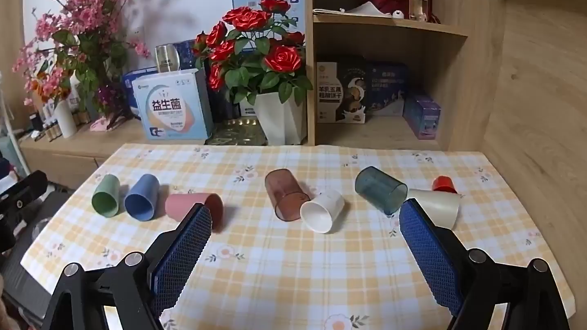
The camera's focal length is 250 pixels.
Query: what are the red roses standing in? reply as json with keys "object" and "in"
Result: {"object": "red roses", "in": "white vase"}
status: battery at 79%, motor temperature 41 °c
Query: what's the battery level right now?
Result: the battery is at 79%.
Query: In the real world, how wide is the brown translucent cup near (284, 195)? Give it in cm. Return JSON.
Result: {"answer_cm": 6.5}
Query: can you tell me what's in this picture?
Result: a robot's two black and blue gripper fingers reach over a table with a checked floral cloth, where several colourful cups lie on their sides, with flowers, boxes and a wooden shelf behind.
